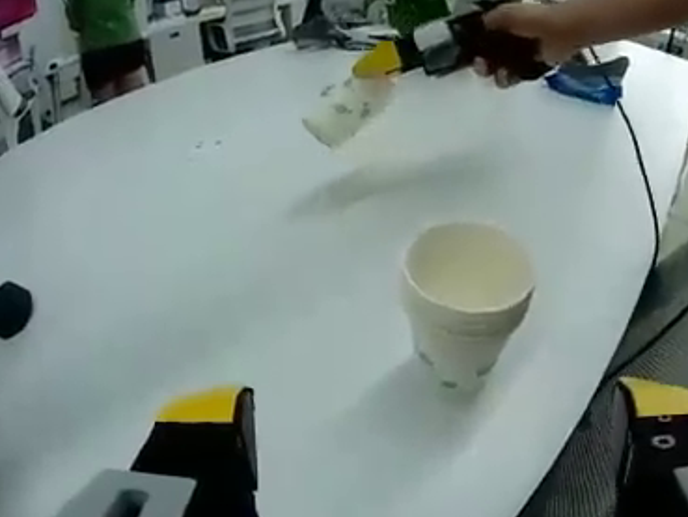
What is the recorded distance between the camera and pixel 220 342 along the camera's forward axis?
0.31m

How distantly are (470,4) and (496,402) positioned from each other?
1.155ft

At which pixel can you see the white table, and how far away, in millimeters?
(198, 224), 437 millimeters

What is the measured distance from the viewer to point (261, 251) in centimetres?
39.6

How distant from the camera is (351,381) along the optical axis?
0.28m

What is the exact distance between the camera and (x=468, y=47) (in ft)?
1.05

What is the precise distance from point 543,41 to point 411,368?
1.058ft

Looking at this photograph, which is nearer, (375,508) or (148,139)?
(375,508)

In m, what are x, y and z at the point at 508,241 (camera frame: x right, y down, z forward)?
(0.097, -0.009, 0.221)

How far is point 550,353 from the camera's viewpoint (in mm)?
269

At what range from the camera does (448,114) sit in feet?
2.02

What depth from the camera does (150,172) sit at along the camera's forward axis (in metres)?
0.55

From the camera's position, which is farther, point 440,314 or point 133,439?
point 133,439

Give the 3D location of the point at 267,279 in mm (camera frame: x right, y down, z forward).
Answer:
(-72, 20, 364)

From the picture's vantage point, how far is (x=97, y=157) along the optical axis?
621 millimetres

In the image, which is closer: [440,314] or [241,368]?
[440,314]

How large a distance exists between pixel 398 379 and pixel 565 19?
35.6 centimetres

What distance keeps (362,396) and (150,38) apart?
2.89 metres
